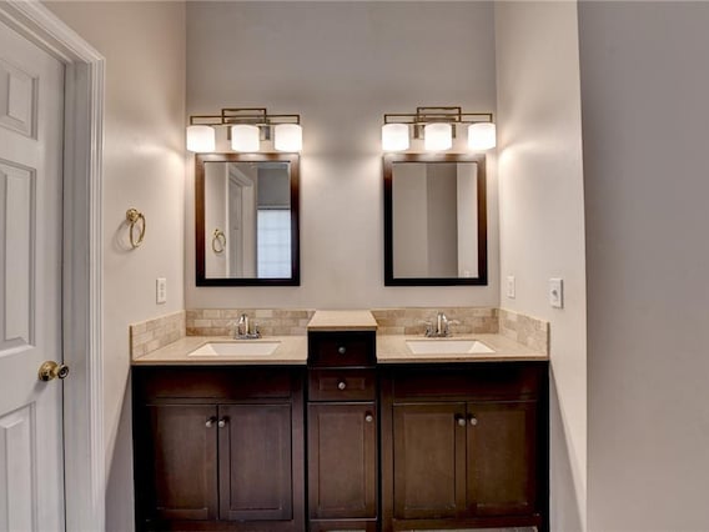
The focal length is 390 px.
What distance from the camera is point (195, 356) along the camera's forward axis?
5.92 ft

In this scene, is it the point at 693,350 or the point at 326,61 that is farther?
the point at 326,61

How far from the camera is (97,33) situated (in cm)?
151

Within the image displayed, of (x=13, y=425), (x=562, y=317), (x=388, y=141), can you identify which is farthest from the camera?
(x=388, y=141)

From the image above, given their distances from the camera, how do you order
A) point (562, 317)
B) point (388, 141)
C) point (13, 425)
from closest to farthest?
point (13, 425) < point (562, 317) < point (388, 141)

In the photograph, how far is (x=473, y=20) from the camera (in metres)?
2.28

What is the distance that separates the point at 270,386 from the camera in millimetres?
1743

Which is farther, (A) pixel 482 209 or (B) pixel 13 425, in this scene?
(A) pixel 482 209

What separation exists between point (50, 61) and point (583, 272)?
2.05 metres

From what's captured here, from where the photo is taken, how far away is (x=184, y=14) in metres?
2.27

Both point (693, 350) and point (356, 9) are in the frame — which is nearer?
point (693, 350)

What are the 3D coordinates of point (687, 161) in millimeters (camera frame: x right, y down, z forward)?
(1213, -380, 1373)

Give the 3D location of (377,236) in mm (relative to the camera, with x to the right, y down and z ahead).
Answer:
(140, -174, 2296)

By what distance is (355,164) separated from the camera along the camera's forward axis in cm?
229

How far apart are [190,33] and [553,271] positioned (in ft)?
7.79

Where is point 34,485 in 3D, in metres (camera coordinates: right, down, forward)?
(-1.08, 0.74, 1.34)

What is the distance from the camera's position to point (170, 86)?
6.93ft

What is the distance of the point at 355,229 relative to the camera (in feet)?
7.54

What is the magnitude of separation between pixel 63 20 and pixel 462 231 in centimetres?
198

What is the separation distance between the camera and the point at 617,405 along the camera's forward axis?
1.38 m

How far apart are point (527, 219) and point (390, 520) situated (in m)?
1.54

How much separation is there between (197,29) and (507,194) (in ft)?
6.67

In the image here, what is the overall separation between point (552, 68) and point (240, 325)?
198 centimetres
